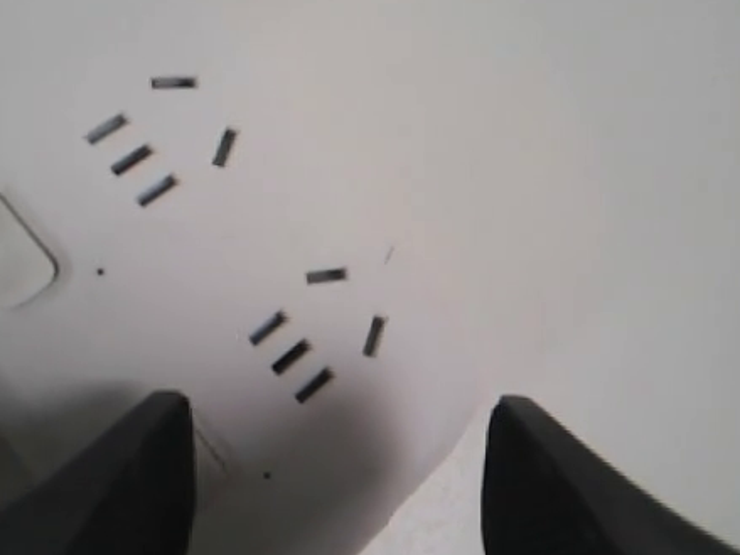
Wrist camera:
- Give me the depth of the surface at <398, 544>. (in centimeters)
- 17.2 cm.
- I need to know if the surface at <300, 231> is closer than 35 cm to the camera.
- Yes
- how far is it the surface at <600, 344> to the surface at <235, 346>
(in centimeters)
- About 10.1 cm.
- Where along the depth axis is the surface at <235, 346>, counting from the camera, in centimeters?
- 13.3 cm from the camera.
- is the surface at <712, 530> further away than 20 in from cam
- No
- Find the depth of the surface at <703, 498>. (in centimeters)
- Around 20.6 cm.
